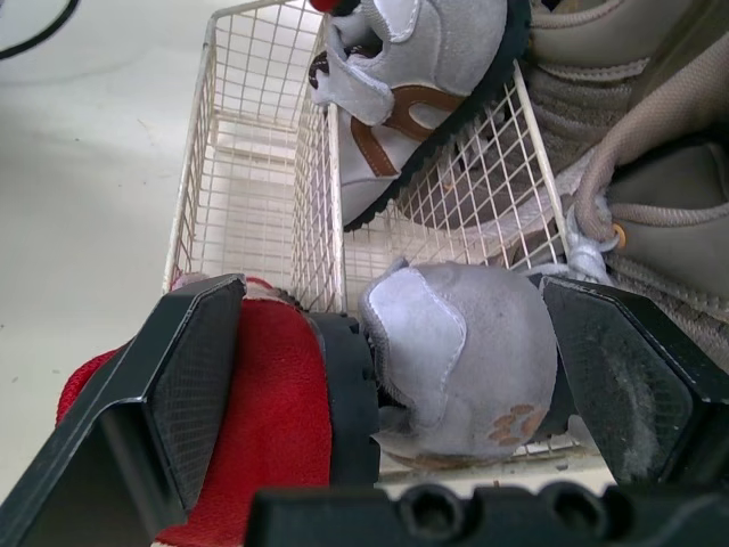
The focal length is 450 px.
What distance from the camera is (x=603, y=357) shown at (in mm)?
79

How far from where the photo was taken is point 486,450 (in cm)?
12.2

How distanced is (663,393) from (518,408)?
53 millimetres

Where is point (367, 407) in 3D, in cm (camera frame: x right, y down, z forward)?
(0.0, 3.1, 10.4)

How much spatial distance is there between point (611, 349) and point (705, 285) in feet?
0.146

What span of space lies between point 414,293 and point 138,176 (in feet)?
0.831

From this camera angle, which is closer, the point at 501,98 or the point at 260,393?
the point at 260,393

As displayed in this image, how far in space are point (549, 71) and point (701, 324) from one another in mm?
114

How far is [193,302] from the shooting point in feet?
0.245

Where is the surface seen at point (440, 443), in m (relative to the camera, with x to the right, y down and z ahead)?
(0.020, 0.045, 0.118)

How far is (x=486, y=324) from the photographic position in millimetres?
110

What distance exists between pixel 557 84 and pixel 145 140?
10.49 inches

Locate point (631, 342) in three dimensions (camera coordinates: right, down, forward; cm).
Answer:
(4.3, 1.1, 7.1)

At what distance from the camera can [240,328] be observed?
0.104m

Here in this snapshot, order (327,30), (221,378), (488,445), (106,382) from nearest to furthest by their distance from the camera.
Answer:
1. (106,382)
2. (221,378)
3. (488,445)
4. (327,30)

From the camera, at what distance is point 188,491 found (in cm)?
6.9

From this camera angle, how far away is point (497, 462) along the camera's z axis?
0.431 ft

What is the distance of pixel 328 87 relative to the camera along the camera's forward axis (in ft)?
0.620

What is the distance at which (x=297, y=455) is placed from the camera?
0.299ft

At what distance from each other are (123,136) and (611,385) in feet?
1.084

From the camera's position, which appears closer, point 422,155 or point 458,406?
point 458,406

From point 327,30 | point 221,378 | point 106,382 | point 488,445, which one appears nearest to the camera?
point 106,382
